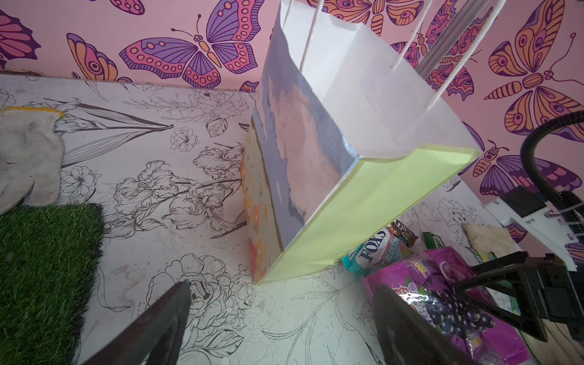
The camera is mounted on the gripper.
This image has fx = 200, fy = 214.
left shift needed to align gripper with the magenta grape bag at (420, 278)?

no

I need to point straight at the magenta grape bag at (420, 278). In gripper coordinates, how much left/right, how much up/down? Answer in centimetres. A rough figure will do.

19 centimeters right, 15 centimeters down

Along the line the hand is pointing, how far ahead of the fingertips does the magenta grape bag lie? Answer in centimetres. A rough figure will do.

13 centimeters

